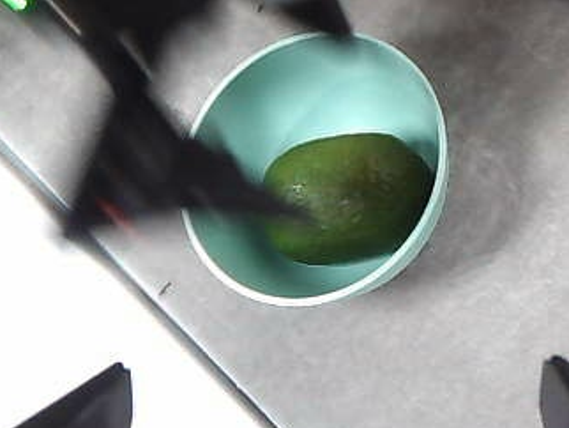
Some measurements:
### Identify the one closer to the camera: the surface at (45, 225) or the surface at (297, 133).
The surface at (297, 133) is the nearer one.

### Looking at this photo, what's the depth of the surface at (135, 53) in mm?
Approximately 219 mm.

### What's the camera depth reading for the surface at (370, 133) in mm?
Somewhere near 336 mm.

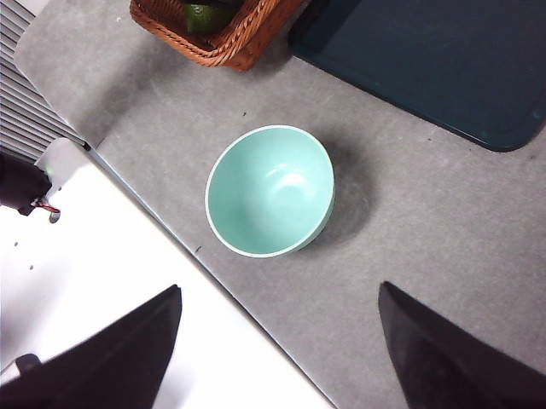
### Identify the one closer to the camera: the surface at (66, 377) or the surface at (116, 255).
The surface at (66, 377) is the nearer one.

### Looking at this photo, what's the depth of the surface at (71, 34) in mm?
Approximately 604 mm.

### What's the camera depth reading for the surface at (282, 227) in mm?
Somewhere near 365 mm.

